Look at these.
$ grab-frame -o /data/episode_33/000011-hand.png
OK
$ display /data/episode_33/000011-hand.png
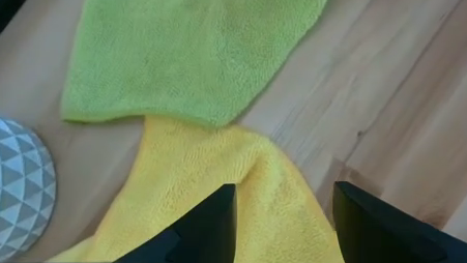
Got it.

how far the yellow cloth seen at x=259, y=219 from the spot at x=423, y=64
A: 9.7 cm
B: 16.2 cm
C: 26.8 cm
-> B
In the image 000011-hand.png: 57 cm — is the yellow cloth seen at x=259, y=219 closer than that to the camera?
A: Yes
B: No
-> A
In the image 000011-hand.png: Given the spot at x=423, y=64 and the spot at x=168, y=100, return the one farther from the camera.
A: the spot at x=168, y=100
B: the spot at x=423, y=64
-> A
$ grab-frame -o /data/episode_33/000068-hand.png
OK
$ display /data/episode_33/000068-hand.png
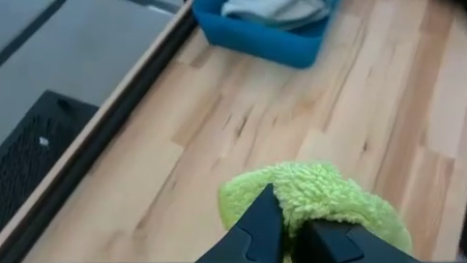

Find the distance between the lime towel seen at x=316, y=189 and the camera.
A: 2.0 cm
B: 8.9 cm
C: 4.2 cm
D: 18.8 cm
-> B
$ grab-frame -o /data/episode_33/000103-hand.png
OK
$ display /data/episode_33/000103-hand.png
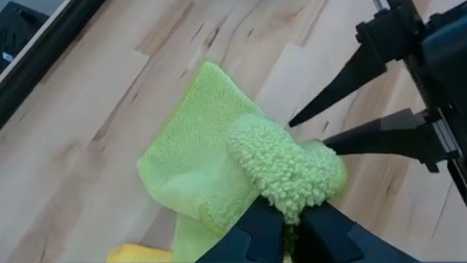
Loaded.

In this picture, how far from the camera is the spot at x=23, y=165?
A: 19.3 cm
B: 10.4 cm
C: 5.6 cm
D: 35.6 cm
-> D
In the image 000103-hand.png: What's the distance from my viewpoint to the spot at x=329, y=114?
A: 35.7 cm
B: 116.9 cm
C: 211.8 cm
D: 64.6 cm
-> A
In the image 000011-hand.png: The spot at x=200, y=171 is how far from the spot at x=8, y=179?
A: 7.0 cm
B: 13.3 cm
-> B
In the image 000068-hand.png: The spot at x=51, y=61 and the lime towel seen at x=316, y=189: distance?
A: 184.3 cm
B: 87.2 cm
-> A
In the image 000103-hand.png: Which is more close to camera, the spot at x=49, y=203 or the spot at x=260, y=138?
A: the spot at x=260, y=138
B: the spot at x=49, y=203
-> A
